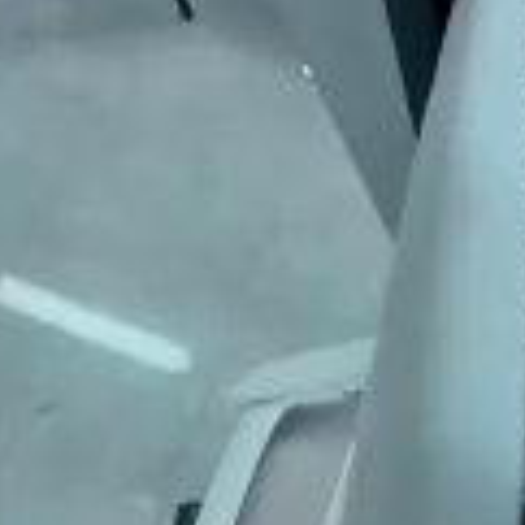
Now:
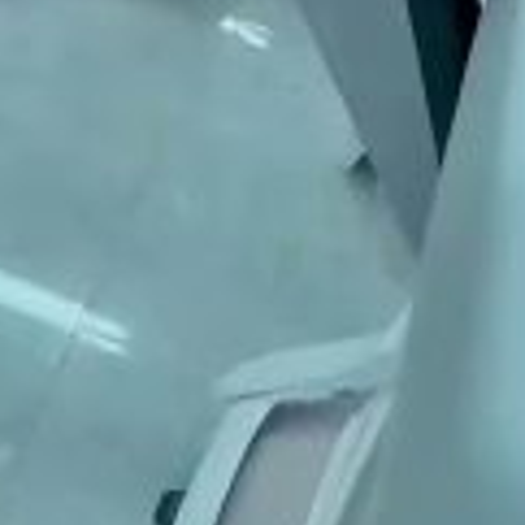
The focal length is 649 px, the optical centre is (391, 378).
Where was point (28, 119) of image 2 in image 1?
[152, 173]
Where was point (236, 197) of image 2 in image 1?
[350, 251]
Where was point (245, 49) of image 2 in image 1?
hidden
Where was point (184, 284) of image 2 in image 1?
[308, 337]
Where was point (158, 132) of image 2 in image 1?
[274, 186]
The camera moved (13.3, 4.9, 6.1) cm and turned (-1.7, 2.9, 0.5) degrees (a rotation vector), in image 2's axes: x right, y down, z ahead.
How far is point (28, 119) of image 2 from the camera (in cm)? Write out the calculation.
In image 1: (152, 173)
Lens distortion: too large to triangulate
Estimated depth: about 94.0 cm
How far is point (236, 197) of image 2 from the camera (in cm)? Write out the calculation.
In image 1: (350, 251)
Lens distortion: too large to triangulate
Estimated depth: about 109.2 cm
